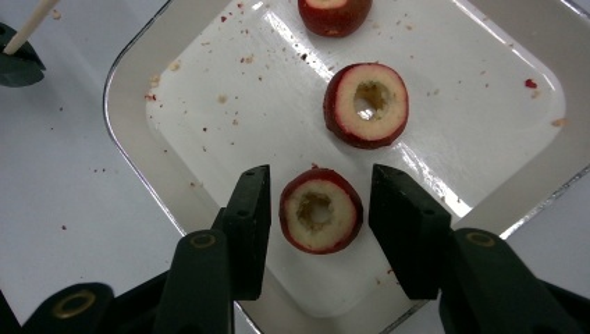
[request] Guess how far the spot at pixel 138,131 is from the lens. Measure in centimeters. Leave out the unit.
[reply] 13.7
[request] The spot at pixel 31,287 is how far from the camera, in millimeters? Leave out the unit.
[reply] 154
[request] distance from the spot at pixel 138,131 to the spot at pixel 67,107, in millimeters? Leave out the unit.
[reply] 53
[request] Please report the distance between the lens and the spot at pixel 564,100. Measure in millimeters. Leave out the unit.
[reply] 107
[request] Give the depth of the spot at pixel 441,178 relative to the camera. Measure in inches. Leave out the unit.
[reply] 4.5
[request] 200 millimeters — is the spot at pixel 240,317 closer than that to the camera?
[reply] yes
